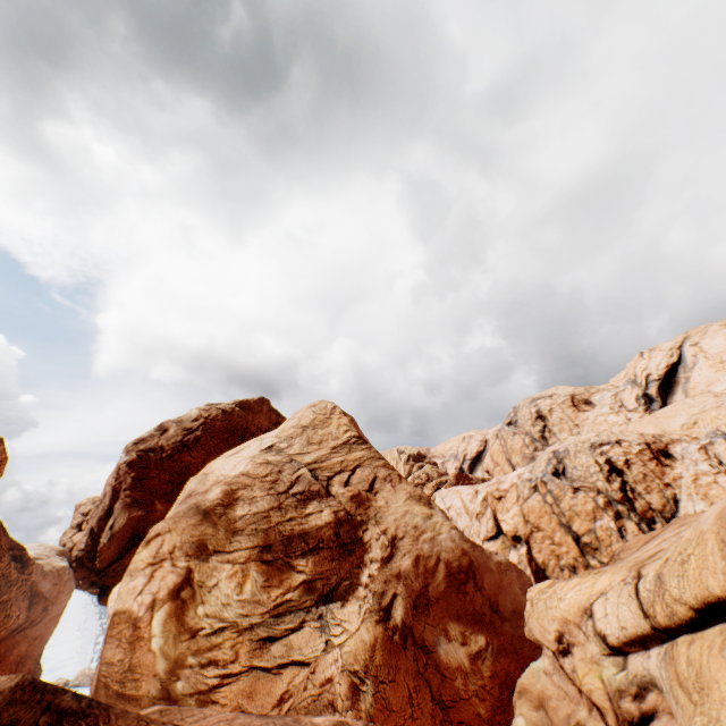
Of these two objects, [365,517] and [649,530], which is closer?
[365,517]

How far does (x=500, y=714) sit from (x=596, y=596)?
12.0 metres

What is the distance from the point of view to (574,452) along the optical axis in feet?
139

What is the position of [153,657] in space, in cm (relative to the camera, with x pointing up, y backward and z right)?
(-1613, -1989, -1147)

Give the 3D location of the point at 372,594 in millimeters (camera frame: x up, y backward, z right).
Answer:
(-14469, -22641, 601)

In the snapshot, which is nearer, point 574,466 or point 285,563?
point 285,563

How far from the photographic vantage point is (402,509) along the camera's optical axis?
2733 centimetres

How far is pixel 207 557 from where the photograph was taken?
77.0 feet

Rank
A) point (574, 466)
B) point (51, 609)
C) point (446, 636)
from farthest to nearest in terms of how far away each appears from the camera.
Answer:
point (574, 466) → point (51, 609) → point (446, 636)

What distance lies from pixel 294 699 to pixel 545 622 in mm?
13312

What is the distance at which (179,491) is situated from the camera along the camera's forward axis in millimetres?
43500

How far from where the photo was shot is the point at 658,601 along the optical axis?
1106cm

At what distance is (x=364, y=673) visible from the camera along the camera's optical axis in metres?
19.1

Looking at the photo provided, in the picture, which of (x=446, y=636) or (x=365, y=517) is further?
(x=365, y=517)

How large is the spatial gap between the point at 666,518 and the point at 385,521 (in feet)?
98.1

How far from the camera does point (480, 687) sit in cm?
2005

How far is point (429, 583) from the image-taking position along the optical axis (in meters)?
22.9

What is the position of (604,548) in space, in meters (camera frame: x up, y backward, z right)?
(-18.47, -36.16, 24.01)

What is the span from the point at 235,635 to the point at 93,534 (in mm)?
31790

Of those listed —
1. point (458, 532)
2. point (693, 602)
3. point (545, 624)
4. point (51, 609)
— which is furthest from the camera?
point (51, 609)

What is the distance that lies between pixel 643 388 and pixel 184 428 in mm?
84680

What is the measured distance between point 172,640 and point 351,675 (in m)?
10.2

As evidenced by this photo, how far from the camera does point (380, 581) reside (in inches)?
906
